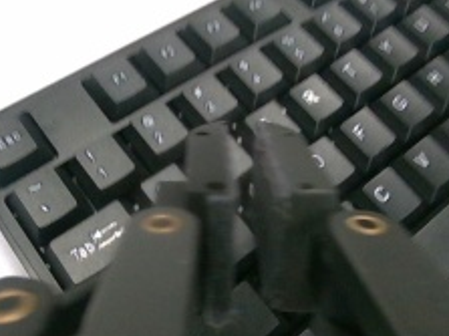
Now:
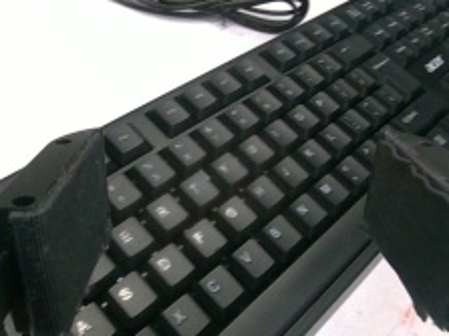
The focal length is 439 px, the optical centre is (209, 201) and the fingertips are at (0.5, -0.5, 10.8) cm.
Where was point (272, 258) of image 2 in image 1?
out of view
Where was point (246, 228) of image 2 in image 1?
[420, 124]
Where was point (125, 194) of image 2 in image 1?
[262, 73]
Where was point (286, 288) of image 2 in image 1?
out of view
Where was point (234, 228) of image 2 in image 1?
[404, 123]
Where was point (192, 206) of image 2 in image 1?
[347, 92]
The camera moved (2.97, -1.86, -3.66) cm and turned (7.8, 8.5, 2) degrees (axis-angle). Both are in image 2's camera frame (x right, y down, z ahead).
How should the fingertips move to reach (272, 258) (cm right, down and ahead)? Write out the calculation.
In image 1: out of view, so can't triangulate
Estimated depth ≈ 18.6 cm
Right of the camera = (x − centre x) × depth ÷ focal length = (272 − 209) × 18.6 ÷ 439 = 2.7 cm
Down from the camera = (y − centre y) × depth ÷ focal length = (258 − 201) × 18.6 ÷ 439 = 2.4 cm
Offset = (right, down, depth) − fingertips = (2.7, 2.4, 18.6) − (0.5, -0.5, 10.8) = (2.2, 2.9, 7.8) cm
Between the fingers? no
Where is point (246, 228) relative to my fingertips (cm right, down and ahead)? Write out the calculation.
In image 1: (420, 124)
Lens distortion: small
Corrected for the turn = (420, 124) rotated by (-7.8, -8.5, -2) degrees = (341, 182)
Parallax in x = 341 − 246 = 95 px
Pixels from centre = 341 − 209 = 132 px
Depth = (focal length × move right − pixels from centre × move ahead) ÷ parallax = (439 × 2.97 − 132 × (-3.66)) ÷ 95 = (1303.83 − (-483.12)) ÷ 95 = 1786.95 ÷ 95 = 18.8 cm
Right of the camera = (x − centre x) × depth ÷ focal length = (246 − 209) × 18.8 ÷ 439 = 1.6 cm
Down from the camera = (y − centre y) × depth ÷ focal length = (228 − 201) × 18.8 ÷ 439 = 1.2 cm
Offset = (right, down, depth) − fingertips = (1.6, 1.2, 18.8) − (0.5, -0.5, 10.8) = (1.1, 1.7, 8.0) cm
Between the fingers? no
